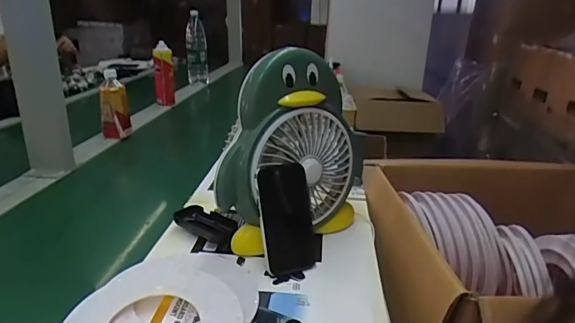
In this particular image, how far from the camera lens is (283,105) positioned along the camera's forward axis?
1.968 feet

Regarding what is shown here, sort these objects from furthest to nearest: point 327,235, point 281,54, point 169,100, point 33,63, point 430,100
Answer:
point 430,100
point 169,100
point 33,63
point 327,235
point 281,54

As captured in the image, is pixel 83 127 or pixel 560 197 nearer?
pixel 560 197

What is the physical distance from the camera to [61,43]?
84.55 inches

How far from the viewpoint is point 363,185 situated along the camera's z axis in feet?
2.88

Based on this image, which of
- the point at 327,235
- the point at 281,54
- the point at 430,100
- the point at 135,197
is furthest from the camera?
the point at 430,100

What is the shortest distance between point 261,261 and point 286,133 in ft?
0.62

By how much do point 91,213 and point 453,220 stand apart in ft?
2.86

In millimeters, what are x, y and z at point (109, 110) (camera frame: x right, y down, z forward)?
(-496, -142, 1161)

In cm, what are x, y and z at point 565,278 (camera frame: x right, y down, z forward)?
(51.8, 21.8, 77.7)

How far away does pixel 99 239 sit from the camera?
1.10 meters

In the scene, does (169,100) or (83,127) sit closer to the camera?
(169,100)

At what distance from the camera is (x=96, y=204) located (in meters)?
1.09

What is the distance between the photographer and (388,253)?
2.135 feet

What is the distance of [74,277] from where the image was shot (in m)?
1.02

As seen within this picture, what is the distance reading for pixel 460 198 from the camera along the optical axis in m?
0.80

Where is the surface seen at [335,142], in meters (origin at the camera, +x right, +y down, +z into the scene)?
(0.079, -0.031, 0.685)

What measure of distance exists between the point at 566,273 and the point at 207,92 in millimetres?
1745

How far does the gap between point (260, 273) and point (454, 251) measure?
0.34 meters

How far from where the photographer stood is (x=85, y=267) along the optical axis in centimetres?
105.7

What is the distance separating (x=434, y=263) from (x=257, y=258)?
24.5 cm

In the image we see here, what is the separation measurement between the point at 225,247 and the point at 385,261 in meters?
0.25
